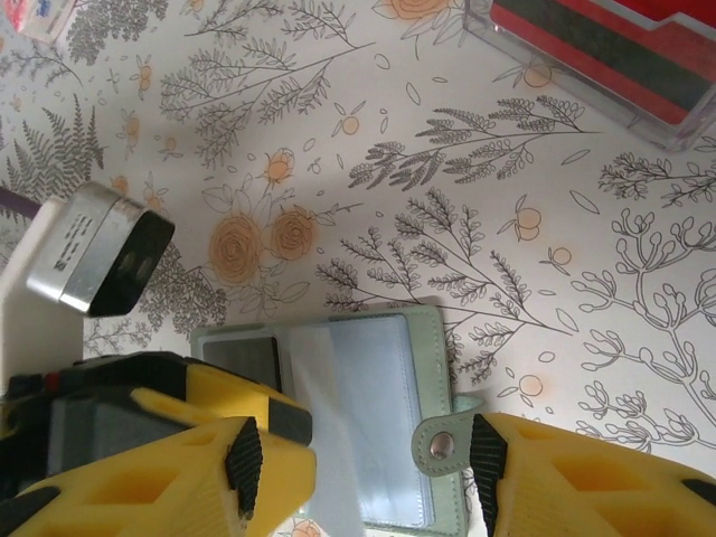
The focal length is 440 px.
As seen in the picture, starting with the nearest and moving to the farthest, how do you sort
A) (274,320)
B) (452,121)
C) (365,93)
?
1. (452,121)
2. (365,93)
3. (274,320)

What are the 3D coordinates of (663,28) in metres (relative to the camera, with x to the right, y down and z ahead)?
(0.093, -0.073, 0.132)

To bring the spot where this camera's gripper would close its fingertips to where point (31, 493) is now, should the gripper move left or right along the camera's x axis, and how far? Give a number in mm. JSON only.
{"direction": "left", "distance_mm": 48}

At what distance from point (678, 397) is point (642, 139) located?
0.317 ft

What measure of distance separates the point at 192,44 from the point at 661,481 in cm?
31.1

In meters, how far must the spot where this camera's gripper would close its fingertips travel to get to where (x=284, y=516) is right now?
0.062

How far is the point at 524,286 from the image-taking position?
0.183 meters

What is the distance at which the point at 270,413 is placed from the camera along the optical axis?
7.70 inches

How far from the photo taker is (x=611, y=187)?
0.168 metres

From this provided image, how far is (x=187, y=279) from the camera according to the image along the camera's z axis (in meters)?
0.273

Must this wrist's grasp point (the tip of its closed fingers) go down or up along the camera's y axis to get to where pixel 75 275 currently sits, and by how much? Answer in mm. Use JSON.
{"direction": "up", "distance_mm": 33}

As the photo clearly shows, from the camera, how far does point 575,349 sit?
17.3cm

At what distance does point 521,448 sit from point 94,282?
0.138 meters

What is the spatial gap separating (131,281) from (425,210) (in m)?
0.126

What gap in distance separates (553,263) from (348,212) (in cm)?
9.9

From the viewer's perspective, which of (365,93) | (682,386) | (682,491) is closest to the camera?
(682,491)

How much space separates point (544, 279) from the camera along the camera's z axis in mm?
179

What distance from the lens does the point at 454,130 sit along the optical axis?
0.197m

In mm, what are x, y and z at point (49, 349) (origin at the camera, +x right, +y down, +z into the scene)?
(-113, 30, 157)

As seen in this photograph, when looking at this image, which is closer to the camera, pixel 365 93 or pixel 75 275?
pixel 75 275

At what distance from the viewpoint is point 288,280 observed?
23.8 cm

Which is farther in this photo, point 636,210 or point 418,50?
point 418,50

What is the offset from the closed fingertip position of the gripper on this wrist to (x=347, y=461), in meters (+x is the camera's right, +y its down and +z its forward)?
(-0.008, 0.059, 0.119)

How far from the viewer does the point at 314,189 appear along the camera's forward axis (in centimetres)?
23.1

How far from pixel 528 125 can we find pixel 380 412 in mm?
143

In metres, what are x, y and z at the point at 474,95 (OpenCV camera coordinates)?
(0.050, -0.077, 0.193)

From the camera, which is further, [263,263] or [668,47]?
[263,263]
